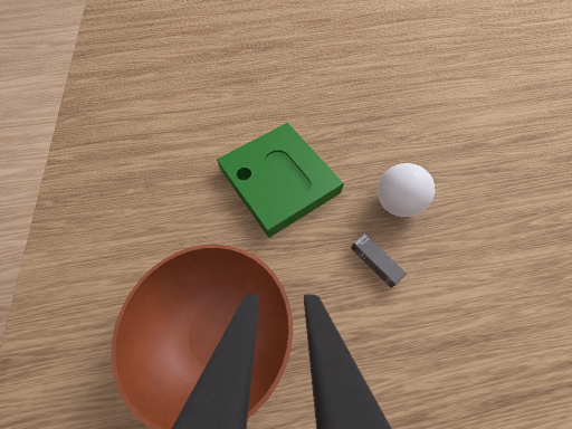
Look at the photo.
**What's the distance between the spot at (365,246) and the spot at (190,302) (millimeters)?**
166 mm

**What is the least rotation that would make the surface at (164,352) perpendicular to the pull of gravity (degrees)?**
43°

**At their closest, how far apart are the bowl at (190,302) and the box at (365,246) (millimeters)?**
86 mm

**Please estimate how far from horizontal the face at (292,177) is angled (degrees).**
0°

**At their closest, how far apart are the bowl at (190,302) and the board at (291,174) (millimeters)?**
41 mm

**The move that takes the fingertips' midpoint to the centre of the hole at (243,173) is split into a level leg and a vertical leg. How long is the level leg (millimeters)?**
158 mm

